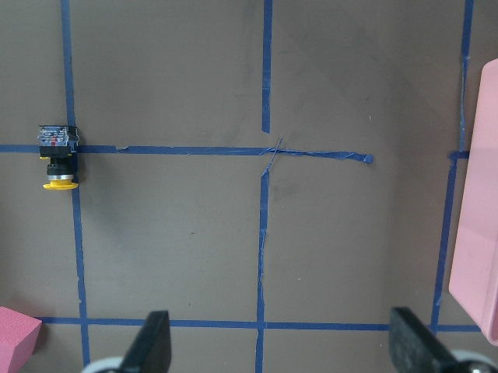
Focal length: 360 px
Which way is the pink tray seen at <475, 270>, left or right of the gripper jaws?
right
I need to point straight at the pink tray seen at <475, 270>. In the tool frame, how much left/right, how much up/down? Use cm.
25 cm to the right and 6 cm down
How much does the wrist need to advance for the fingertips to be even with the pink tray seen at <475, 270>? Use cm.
25 cm
